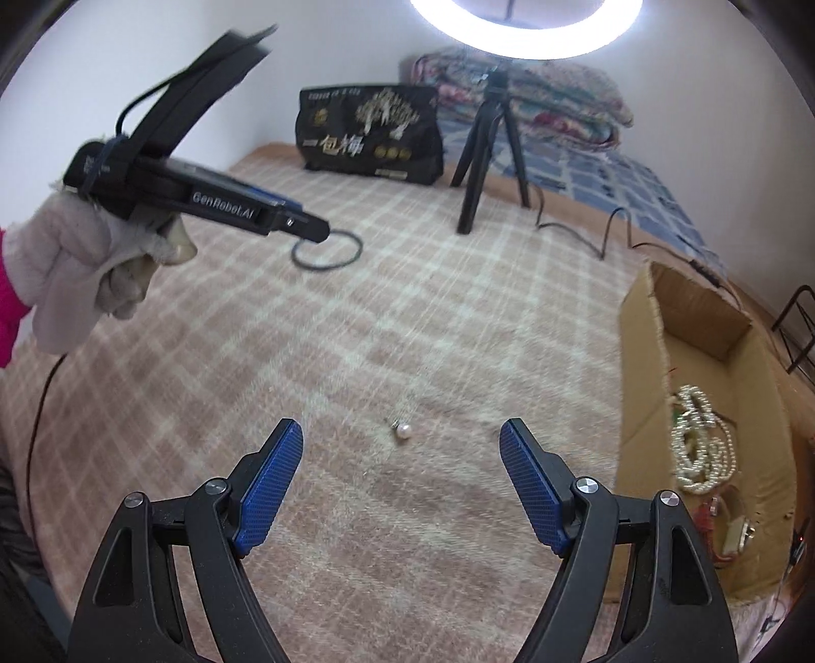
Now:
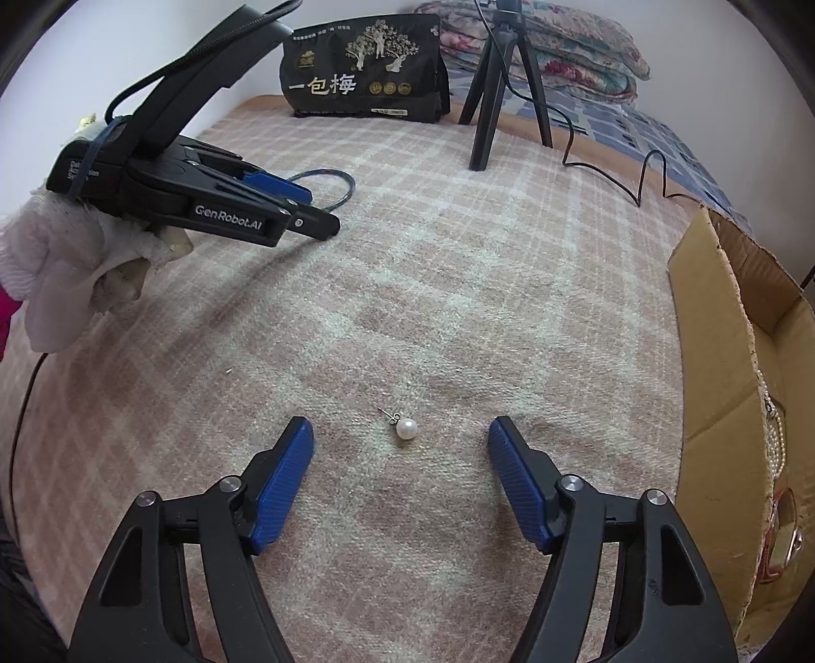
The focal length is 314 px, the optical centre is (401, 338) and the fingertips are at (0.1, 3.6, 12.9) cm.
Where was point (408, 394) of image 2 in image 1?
[405, 409]
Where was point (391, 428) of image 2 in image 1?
[393, 431]
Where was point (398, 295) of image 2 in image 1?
[398, 339]
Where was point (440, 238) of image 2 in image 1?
[431, 295]
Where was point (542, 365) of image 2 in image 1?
[502, 390]
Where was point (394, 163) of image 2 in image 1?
[395, 227]
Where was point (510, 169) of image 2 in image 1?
[490, 233]
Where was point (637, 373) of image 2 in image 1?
[579, 397]
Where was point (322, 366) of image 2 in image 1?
[344, 388]
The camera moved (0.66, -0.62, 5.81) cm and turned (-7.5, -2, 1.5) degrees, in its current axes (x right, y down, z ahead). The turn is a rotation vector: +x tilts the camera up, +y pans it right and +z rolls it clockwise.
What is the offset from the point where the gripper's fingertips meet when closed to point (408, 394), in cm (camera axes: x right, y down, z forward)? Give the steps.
Match in image 1: (405, 409)
Lens distortion: small
Without the rotation = (405, 409) rotated by (7.5, 2, -1.5) degrees = (417, 367)
Disparity in y = 367 - 394 = -27 px
Pixels from centre = 367 - 338 = 29 px
Depth = (focal length * move down - pixels from centre * move ahead) / disparity = (314 * (-0.62) - 29 * 5.81) / (-27) = (-194.68 - 168.49) / (-27) = -363.17 / (-27) = 13.5 cm
Right of the camera = (x - centre x) * depth / focal length = (408 - 401) * 13.5 / 314 = 0.3 cm
Down from the camera = (y - centre y) * depth / focal length = (394 - 338) * 13.5 / 314 = 2.4 cm
From the fingertips = (right, down, depth) - fingertips = (0.3, 2.4, 13.5) - (0.1, 3.6, 12.9) = (0.2, -1.2, 0.6) cm
Between the fingers? maybe
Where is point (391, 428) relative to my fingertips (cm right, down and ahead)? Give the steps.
Match in image 1: (393, 431)
Lens distortion: small
Without the rotation = (393, 431) rotated by (7.5, 2, -1.5) degrees = (406, 388)
Disparity in y = 388 - 428 = -40 px
Pixels from centre = 388 - 338 = 50 px
Depth = (focal length * move down - pixels from centre * move ahead) / disparity = (314 * (-0.62) - 50 * 5.81) / (-40) = (-194.68 - 290.5) / (-40) = -485.18 / (-40) = 12.1 cm
Right of the camera = (x - centre x) * depth / focal length = (391 - 401) * 12.1 / 314 = -0.4 cm
Down from the camera = (y - centre y) * depth / focal length = (428 - 338) * 12.1 / 314 = 3.5 cm
From the fingertips = (right, down, depth) - fingertips = (-0.4, 3.5, 12.1) - (0.1, 3.6, 12.9) = (-0.5, -0.1, -0.8) cm
Between the fingers? yes
